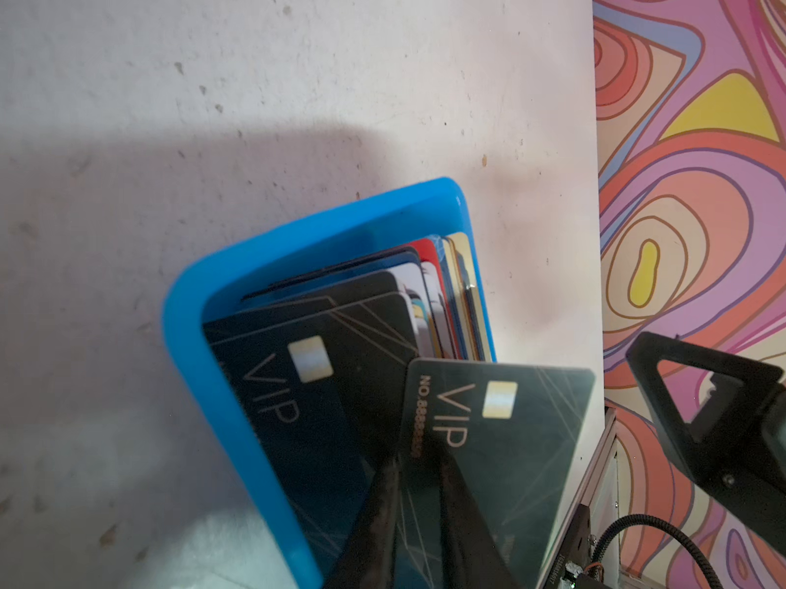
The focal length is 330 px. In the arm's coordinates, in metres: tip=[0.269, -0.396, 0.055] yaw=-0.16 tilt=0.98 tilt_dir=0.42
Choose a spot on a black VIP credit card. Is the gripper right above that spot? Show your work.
Black VIP credit card: pixel (503, 414)
Going straight down, the gripper lands at: (417, 480)
Offset right in the image ≈ 0.010 m
Offset up in the image ≈ 0.019 m
Image right, in the arm's axes = (cos(yaw), sin(yaw)) = (cos(-0.16), sin(-0.16)) = (0.987, -0.159)
Image up, in the arm's axes = (-sin(yaw), cos(yaw)) = (0.159, 0.987)
Move = offset right × image right + offset up × image up = 0.010 × (0.987, -0.159) + 0.019 × (0.159, 0.987) = (0.013, 0.017) m
Target = tip + move = (0.269, -0.396) + (0.013, 0.017) = (0.282, -0.379) m
Length of the move = √(0.013² + 0.017²) = 0.021 m
Lined up (within 0.02 m)? 0.021 ≥ 0.02, so no
